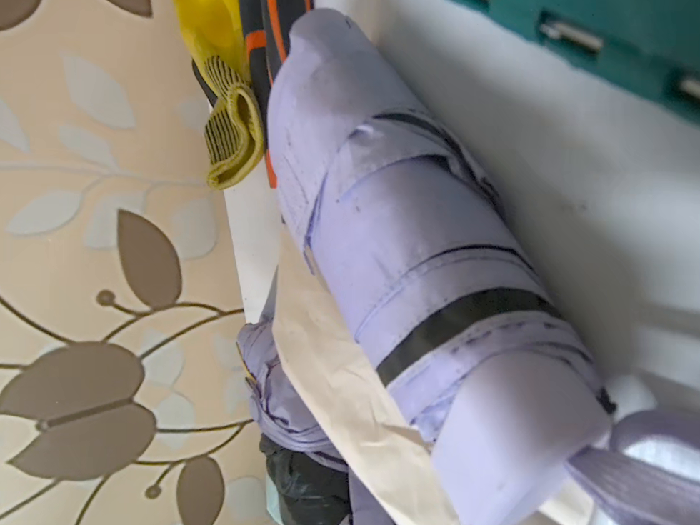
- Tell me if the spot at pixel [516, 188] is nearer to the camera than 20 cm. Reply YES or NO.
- YES
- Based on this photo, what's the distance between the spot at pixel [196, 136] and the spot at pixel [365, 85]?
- Close to 48.9 cm.
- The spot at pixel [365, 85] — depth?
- That's 14.0 cm.
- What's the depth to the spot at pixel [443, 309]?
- I'd say 10.3 cm.
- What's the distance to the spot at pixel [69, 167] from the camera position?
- About 54.5 cm.
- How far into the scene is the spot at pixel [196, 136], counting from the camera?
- The spot at pixel [196, 136] sits about 58.8 cm away.
